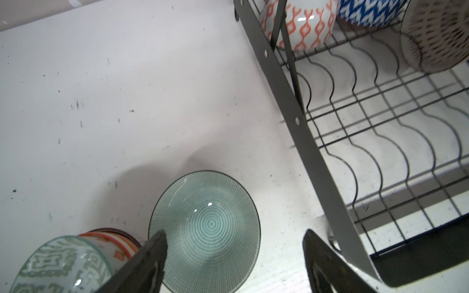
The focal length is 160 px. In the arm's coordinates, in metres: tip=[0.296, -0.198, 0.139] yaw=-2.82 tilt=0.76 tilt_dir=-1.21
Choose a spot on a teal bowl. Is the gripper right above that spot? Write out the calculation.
Teal bowl: at (206, 215)
Going straight down, the gripper lands at: (237, 214)
Error right in the image ≈ -0.041 m
Error up in the image ≈ -0.002 m
Image right, in the arm's axes = (cos(yaw), sin(yaw)) = (cos(-2.82), sin(-2.82)) = (-0.949, -0.316)
Image up, in the arm's axes = (-sin(yaw), cos(yaw)) = (0.316, -0.949)
Move = error right · image right + error up · image up = -0.041 · (-0.949, -0.316) + (-0.002) · (0.316, -0.949) = (0.038, 0.015) m
Goal = tip + move = (0.296, -0.198) + (0.038, 0.015) = (0.334, -0.183) m
Distance to move = √(0.038² + 0.015²) = 0.041 m
Lined up (within 0.02 m)? 0.041 ≥ 0.02, so no
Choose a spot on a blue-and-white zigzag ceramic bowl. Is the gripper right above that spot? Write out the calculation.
Blue-and-white zigzag ceramic bowl: at (365, 12)
Going straight down, the gripper lands at: (237, 214)
Error right in the image ≈ 0.193 m
Error up in the image ≈ 0.262 m
Image right, in the arm's axes = (cos(yaw), sin(yaw)) = (cos(-2.82), sin(-2.82)) = (-0.949, -0.316)
Image up, in the arm's axes = (-sin(yaw), cos(yaw)) = (0.316, -0.949)
Move = error right · image right + error up · image up = 0.193 · (-0.949, -0.316) + 0.262 · (0.316, -0.949) = (-0.100, -0.310) m
Goal = tip + move = (0.296, -0.198) + (-0.100, -0.310) = (0.196, -0.508) m
Distance to move = √((-0.100)² + (-0.310)²) = 0.326 m
Lined up (within 0.02 m)? 0.326 ≥ 0.02, so no
